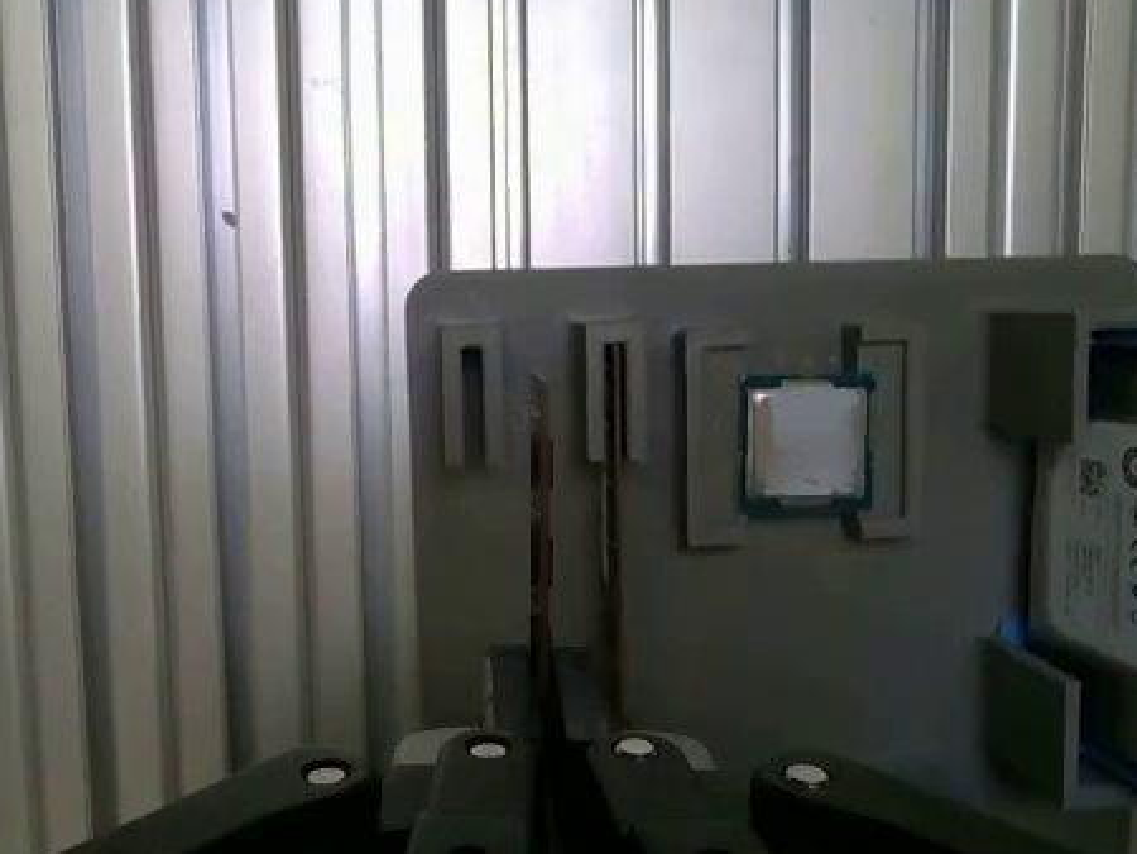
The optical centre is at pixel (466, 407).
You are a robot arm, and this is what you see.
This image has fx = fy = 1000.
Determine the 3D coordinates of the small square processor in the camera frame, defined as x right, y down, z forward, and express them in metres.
0.089, 0.010, 0.261

